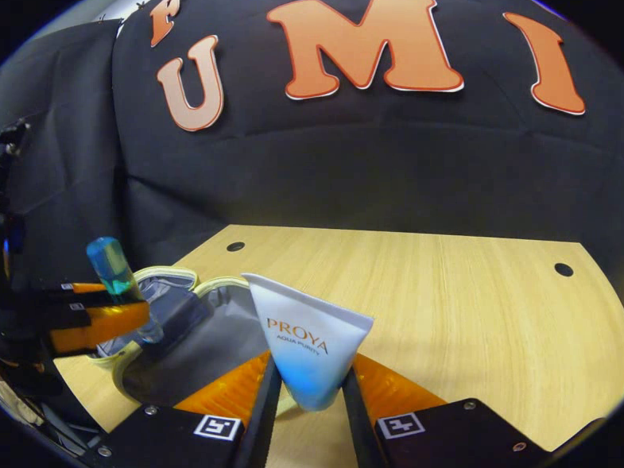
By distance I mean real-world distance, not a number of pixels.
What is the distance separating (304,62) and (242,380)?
56.1 cm

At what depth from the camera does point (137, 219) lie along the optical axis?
0.819 metres

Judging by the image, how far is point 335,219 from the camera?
0.646 metres

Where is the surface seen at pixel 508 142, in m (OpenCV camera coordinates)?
(0.379, -0.205, 0.350)

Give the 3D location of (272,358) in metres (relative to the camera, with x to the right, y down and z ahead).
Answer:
(-0.022, 0.079, 0.125)

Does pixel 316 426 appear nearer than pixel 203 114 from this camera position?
Yes

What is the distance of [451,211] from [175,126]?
0.787 meters

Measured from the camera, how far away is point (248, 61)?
0.433 metres

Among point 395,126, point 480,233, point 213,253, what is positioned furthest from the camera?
point 213,253

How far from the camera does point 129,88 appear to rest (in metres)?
0.588

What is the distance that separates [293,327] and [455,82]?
498 mm

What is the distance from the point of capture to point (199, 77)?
1.613ft

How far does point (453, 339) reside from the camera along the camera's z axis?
0.304 metres

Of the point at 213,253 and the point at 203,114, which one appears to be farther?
the point at 213,253

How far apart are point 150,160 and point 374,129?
0.756 m

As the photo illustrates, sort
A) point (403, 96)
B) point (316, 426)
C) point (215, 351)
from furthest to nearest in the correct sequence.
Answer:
point (403, 96), point (215, 351), point (316, 426)

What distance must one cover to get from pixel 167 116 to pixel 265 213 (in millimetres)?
474

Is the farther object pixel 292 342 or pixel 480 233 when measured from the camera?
pixel 480 233

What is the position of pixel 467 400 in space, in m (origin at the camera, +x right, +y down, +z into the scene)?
(0.060, 0.071, 0.062)

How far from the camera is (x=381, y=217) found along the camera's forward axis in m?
0.591

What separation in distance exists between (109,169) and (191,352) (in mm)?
803

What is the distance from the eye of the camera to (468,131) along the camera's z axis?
378 mm

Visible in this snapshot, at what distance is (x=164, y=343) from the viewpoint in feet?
1.049
